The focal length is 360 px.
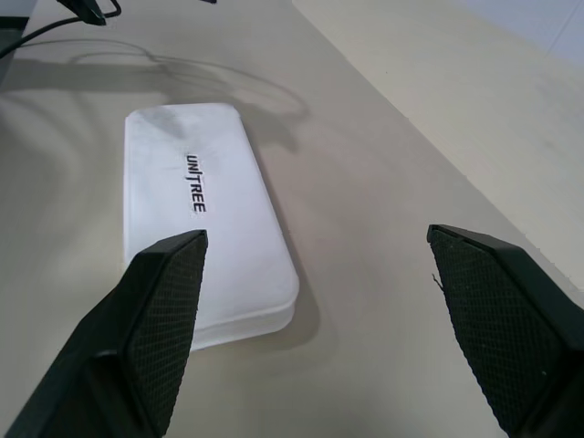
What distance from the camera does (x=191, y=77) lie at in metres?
0.398

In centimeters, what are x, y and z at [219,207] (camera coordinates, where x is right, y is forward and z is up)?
(-4.2, 22.0, 0.7)

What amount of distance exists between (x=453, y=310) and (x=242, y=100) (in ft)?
1.094

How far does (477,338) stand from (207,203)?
17.3cm

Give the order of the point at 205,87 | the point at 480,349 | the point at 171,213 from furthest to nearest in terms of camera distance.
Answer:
the point at 205,87
the point at 171,213
the point at 480,349

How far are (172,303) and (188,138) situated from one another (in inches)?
8.23

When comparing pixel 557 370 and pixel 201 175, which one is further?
pixel 201 175

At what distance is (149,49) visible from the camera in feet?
1.419

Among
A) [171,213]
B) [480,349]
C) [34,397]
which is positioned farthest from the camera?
[171,213]

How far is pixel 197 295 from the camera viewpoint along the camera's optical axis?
93 mm

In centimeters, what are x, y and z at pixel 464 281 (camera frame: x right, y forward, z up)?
(4.1, 8.3, -1.5)

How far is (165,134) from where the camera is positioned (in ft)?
0.860

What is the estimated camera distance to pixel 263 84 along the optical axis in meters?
0.405

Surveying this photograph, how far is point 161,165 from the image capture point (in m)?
0.238

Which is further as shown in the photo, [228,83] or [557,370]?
[228,83]

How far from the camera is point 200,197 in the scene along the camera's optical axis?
0.728 feet

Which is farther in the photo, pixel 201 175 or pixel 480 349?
pixel 201 175

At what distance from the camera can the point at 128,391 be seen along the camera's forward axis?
5.9 cm

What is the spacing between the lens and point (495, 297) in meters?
0.071

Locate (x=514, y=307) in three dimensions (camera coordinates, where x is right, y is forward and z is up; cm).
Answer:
(4.2, 6.6, -1.6)

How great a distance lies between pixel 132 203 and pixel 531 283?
20.5 cm

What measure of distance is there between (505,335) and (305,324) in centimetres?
14.1
